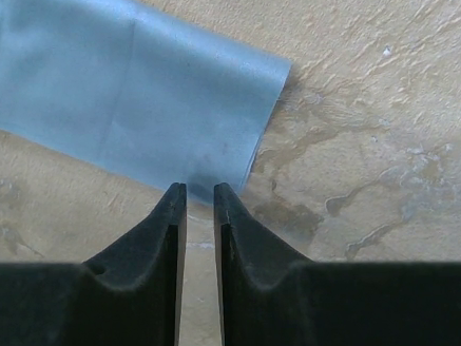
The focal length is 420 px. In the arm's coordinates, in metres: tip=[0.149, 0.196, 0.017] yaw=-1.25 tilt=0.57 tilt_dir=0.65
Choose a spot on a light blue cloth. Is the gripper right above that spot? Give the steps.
Light blue cloth: pixel (71, 65)
Going straight down, the gripper lands at: (204, 182)
Offset right in the picture: about -0.048 m
Offset up in the picture: about 0.043 m
Picture right, in the arm's axes = (cos(yaw), sin(yaw)) = (cos(-1.25), sin(-1.25)) = (0.315, -0.949)
Picture up, in the arm's axes = (-sin(yaw), cos(yaw)) = (0.949, 0.315)
Move = offset right * picture right + offset up * picture up = -0.048 * (0.315, -0.949) + 0.043 * (0.949, 0.315) = (0.026, 0.059) m
Goal = tip + move = (0.149, 0.196) + (0.026, 0.059) = (0.175, 0.255) m
Distance to move = sqrt(0.026^2 + 0.059^2) = 0.064 m
Lined up (within 0.02 m)? 0.064 >= 0.02, so no
